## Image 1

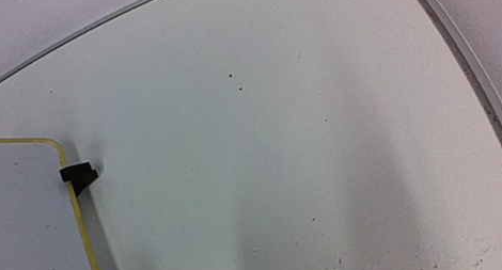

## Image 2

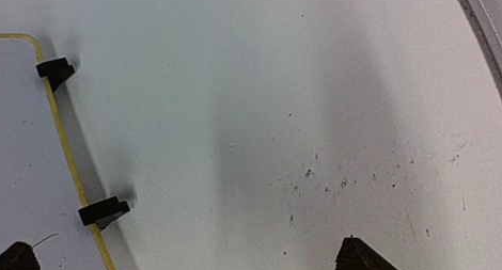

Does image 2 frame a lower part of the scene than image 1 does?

yes

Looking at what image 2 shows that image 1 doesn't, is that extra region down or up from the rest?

down

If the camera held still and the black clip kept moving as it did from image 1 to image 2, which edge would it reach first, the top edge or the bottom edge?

the top edge

